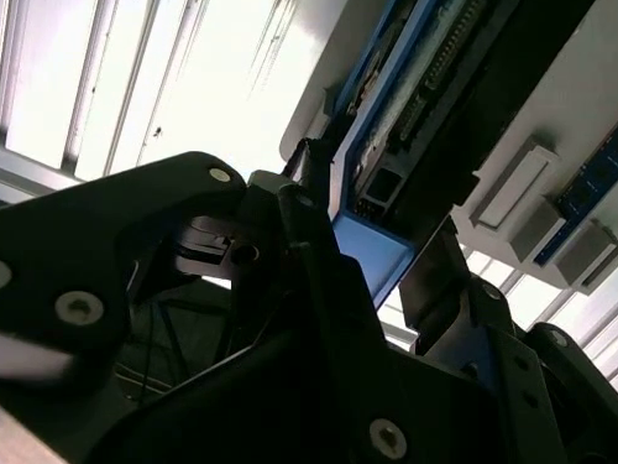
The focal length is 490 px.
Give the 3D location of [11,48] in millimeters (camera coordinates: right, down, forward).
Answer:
(-154, -95, 261)

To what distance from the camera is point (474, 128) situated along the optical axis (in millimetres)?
107

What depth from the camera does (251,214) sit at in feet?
0.364

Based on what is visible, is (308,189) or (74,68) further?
(74,68)

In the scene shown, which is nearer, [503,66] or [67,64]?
[503,66]

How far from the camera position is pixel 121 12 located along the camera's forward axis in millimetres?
249

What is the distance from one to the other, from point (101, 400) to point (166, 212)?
35mm

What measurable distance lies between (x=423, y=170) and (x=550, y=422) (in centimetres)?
5.9

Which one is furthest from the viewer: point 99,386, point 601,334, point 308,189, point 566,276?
point 601,334

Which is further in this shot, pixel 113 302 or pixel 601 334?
pixel 601 334

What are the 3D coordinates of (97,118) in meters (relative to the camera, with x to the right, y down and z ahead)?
(-0.118, -0.063, 0.278)

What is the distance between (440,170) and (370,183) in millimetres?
17

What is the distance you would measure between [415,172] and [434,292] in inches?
1.29

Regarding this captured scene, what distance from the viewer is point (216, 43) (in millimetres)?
253

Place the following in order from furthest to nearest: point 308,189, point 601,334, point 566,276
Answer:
point 601,334
point 566,276
point 308,189

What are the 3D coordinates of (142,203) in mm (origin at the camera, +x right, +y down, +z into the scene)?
(-29, -5, 88)

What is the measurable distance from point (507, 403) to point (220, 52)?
0.227m

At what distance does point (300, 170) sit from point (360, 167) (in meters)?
0.021

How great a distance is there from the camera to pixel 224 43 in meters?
0.252

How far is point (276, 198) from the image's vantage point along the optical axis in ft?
0.382

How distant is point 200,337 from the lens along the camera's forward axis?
1.396 m

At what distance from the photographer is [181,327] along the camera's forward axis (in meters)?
1.375

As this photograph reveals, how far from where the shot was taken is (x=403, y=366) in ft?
0.281
